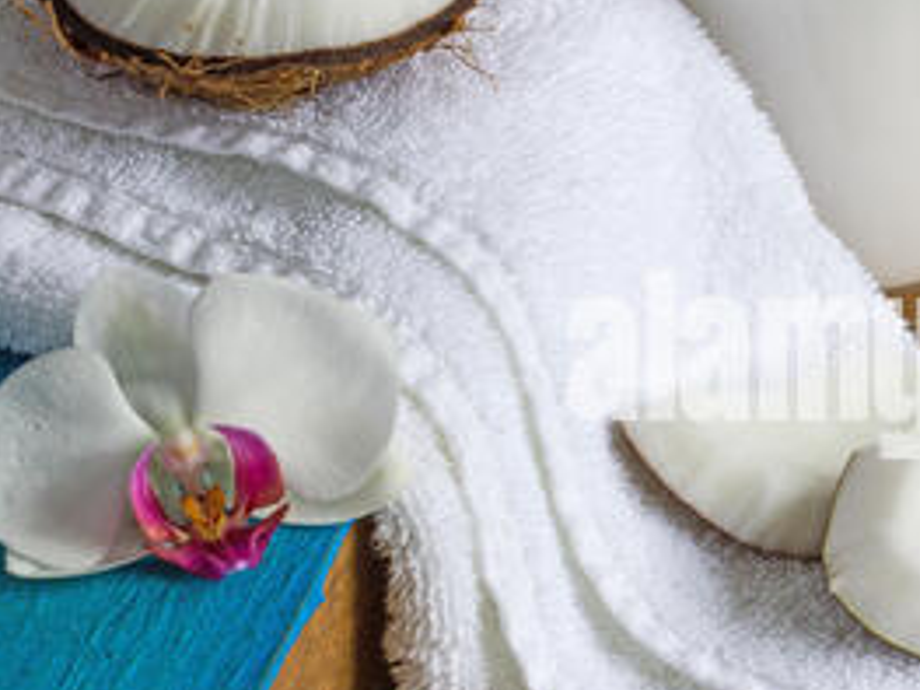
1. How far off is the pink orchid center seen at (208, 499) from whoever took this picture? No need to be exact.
Somewhere near 63 centimetres.
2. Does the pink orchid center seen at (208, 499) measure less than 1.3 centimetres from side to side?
no
